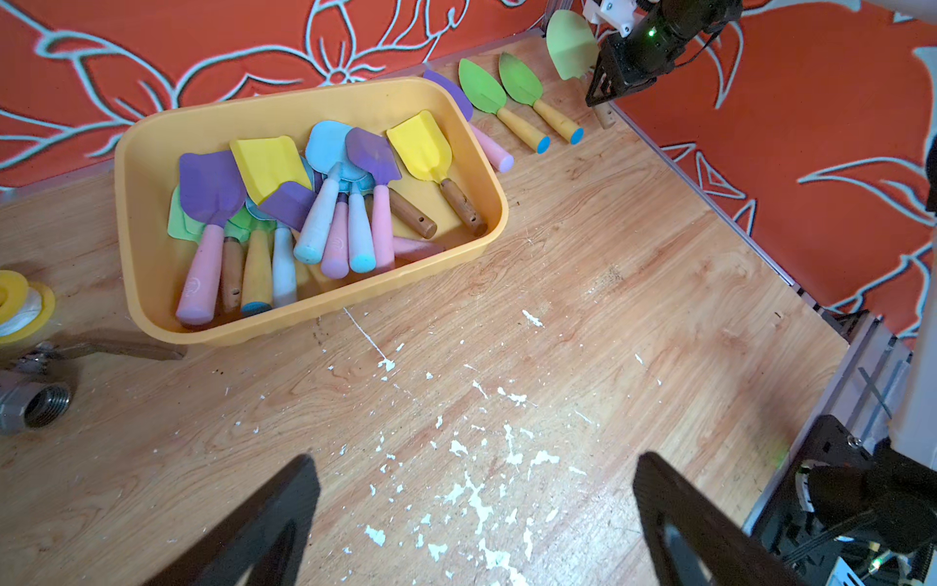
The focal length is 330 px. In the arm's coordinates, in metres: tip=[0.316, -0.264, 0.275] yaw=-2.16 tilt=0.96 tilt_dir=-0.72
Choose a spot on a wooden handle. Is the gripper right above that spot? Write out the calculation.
Wooden handle: pixel (405, 210)
Where the gripper would land: (426, 467)
Offset right in the image ≈ -0.042 m
Offset up in the image ≈ 0.258 m
Image right, in the arm's axes = (cos(yaw), sin(yaw)) = (cos(-2.16), sin(-2.16)) = (-0.556, -0.831)
Image up, in the arm's axes = (-sin(yaw), cos(yaw)) = (0.831, -0.556)
Move = offset right × image right + offset up × image up = -0.042 × (-0.556, -0.831) + 0.258 × (0.831, -0.556) = (0.238, -0.109) m
New position = tip + move = (0.316, -0.264) + (0.238, -0.109) = (0.554, -0.373) m
Length of the move = √(0.238² + (-0.109)²) = 0.262 m
Lined up (within 0.02 m)? 0.262 ≥ 0.02, so no
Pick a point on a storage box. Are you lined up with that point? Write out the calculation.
Storage box: pixel (376, 104)
Where the gripper would land: (426, 467)
Offset right in the image ≈ -0.090 m
Offset up in the image ≈ 0.383 m
Image right, in the arm's axes = (cos(yaw), sin(yaw)) = (cos(-2.16), sin(-2.16)) = (-0.556, -0.831)
Image up, in the arm's axes = (-sin(yaw), cos(yaw)) = (0.831, -0.556)
Move = offset right × image right + offset up × image up = -0.090 × (-0.556, -0.831) + 0.383 × (0.831, -0.556) = (0.368, -0.138) m
New position = tip + move = (0.316, -0.264) + (0.368, -0.138) = (0.684, -0.402) m
Length of the move = √(0.368² + (-0.138)²) = 0.393 m
Lined up (within 0.02 m)? 0.393 ≥ 0.02, so no
